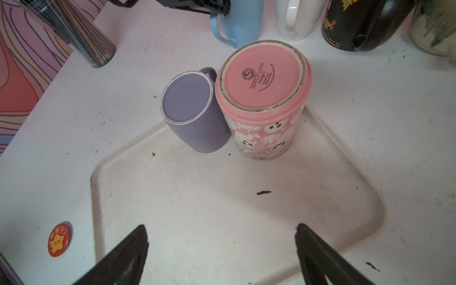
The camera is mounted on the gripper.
Best lateral move for the gripper to line up with the handle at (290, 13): right.
best vertical move in the frame to get away from the light blue mug: down
The correct sideways move for the gripper to line up with the light blue mug is to the right.
